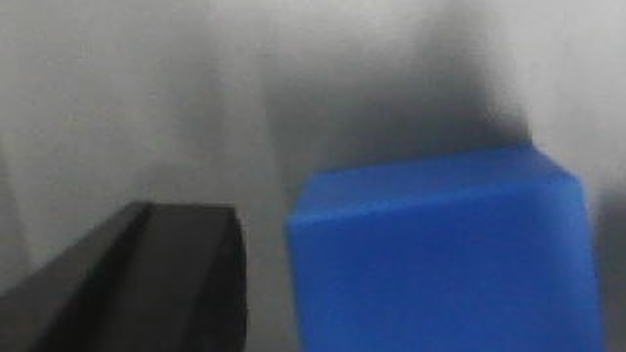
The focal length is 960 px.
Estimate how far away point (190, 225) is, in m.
0.113
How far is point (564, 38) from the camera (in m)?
0.158
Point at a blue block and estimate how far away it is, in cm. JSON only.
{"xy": [447, 280], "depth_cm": 11.6}
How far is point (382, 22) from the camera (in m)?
0.154
